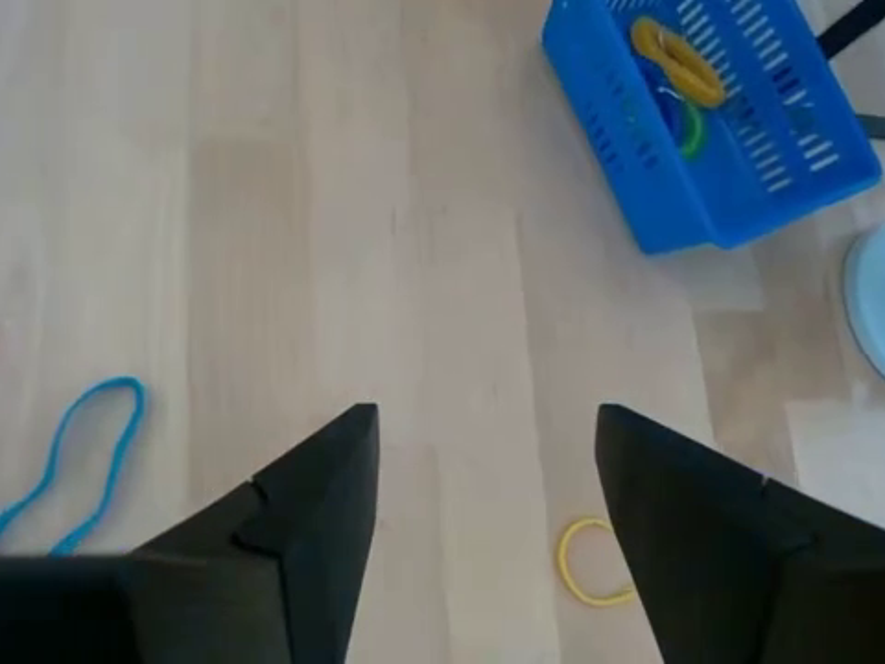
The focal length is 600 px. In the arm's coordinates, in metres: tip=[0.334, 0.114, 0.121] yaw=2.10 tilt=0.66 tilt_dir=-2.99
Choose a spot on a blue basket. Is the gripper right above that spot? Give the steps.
Blue basket: pixel (784, 159)
Spot straight below the gripper: (373, 455)
Error right in the image ≈ 0.208 m
Error up in the image ≈ 0.152 m
Image right, in the arm's axes = (cos(yaw), sin(yaw)) = (cos(2.10), sin(2.10)) = (-0.505, 0.863)
Image up, in the arm's axes = (-sin(yaw), cos(yaw)) = (-0.863, -0.505)
Move = error right × image right + error up × image up = 0.208 × (-0.505, 0.863) + 0.152 × (-0.863, -0.505) = (-0.236, 0.103) m
Goal = tip + move = (0.334, 0.114) + (-0.236, 0.103) = (0.098, 0.217) m
Length of the move = √((-0.236)² + 0.103²) = 0.257 m
Lined up (within 0.02 m)? 0.257 ≥ 0.02, so no
